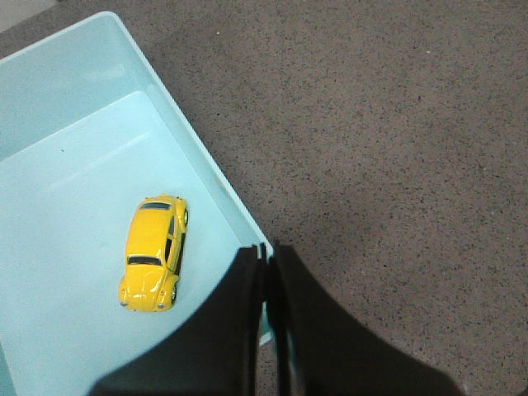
> How much jaw opening does the yellow beetle require? Answer in inches.
~2.0 in
> How much length does the yellow beetle have? Answer in inches.
~4.0 in
> Give the depth of the yellow beetle relative to the camera. Answer in inches.
~13.7 in
